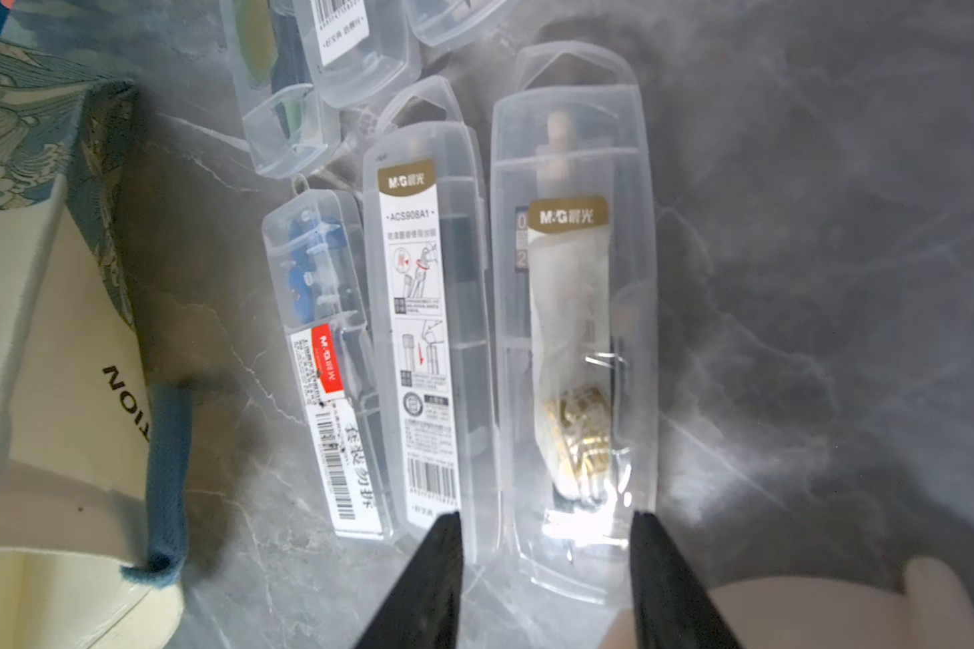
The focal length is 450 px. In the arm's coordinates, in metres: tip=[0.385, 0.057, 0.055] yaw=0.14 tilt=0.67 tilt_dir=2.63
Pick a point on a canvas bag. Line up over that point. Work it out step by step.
Canvas bag: at (12, 419)
Where the gripper would land: (583, 485)
Error right in the picture ≈ -0.191 m
Error up in the picture ≈ -0.001 m
Picture right, in the arm's axes = (cos(yaw), sin(yaw)) = (cos(0.14), sin(0.14)) = (0.990, 0.140)
Picture up, in the arm's axes = (-sin(yaw), cos(yaw)) = (-0.140, 0.990)
Move = error right * picture right + error up * picture up = -0.191 * (0.990, 0.140) + (-0.001) * (-0.140, 0.990) = (-0.189, -0.028) m
Target = tip + move = (0.385, 0.057) + (-0.189, -0.028) = (0.196, 0.029) m
Distance to move = sqrt((-0.189)^2 + (-0.028)^2) = 0.191 m
Lined up before the move (within 0.02 m)? 0.191 >= 0.02, so no
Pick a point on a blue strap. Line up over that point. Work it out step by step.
Blue strap: at (172, 400)
Where the gripper would land: (583, 485)
Error right in the picture ≈ -0.260 m
Error up in the picture ≈ -0.027 m (measured in the arm's xy plane; from this camera angle, the point appears above the landing spot)
Picture right, in the arm's axes = (cos(yaw), sin(yaw)) = (cos(0.14), sin(0.14)) = (0.990, 0.140)
Picture up, in the arm's axes = (-sin(yaw), cos(yaw)) = (-0.140, 0.990)
Move = error right * picture right + error up * picture up = -0.260 * (0.990, 0.140) + (-0.027) * (-0.140, 0.990) = (-0.254, -0.063) m
Target = tip + move = (0.385, 0.057) + (-0.254, -0.063) = (0.131, -0.006) m
Distance to move = sqrt((-0.254)^2 + (-0.063)^2) = 0.262 m
Lined up before the move (within 0.02 m)? 0.262 >= 0.02, so no
